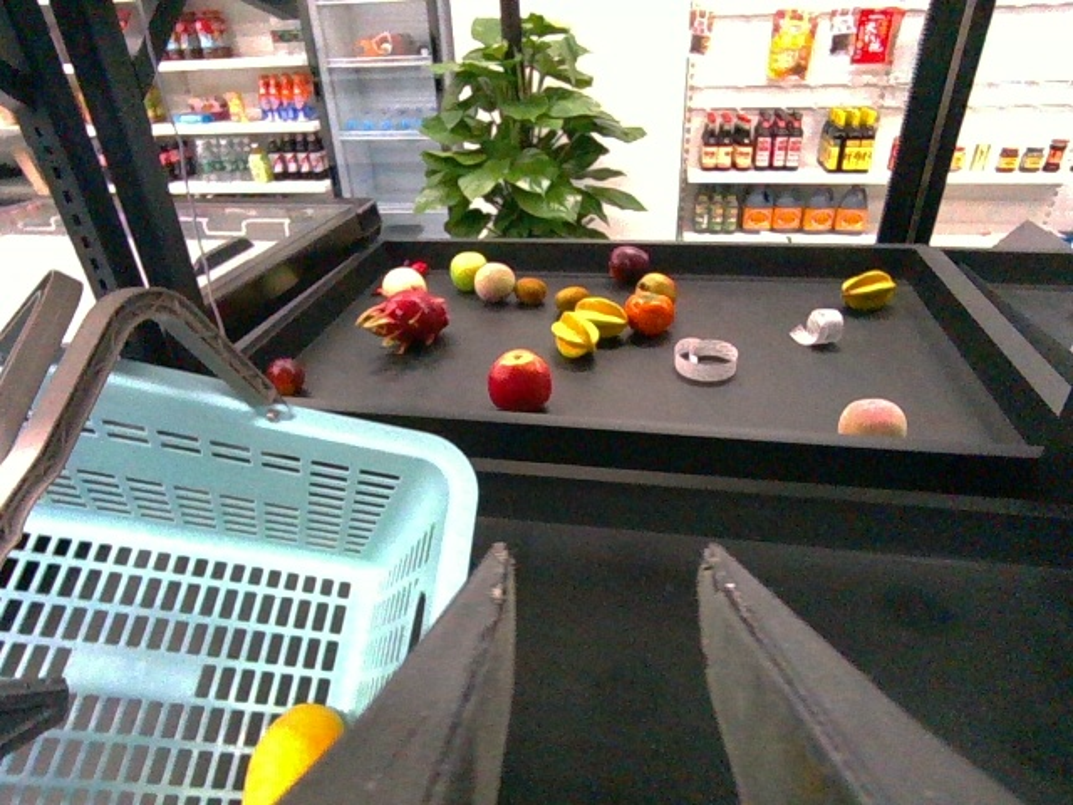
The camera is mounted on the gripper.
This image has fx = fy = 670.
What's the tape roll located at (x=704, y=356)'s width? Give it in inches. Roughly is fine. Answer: It's about 4 in across.
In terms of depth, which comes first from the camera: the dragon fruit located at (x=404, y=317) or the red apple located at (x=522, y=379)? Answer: Should be the red apple.
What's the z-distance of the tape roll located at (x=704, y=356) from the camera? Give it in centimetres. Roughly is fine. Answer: Its depth is about 110 cm.
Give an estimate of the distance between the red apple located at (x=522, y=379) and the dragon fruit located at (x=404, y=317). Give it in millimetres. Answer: Close to 292 mm.
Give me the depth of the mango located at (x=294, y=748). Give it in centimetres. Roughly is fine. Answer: Depth: 43 cm.
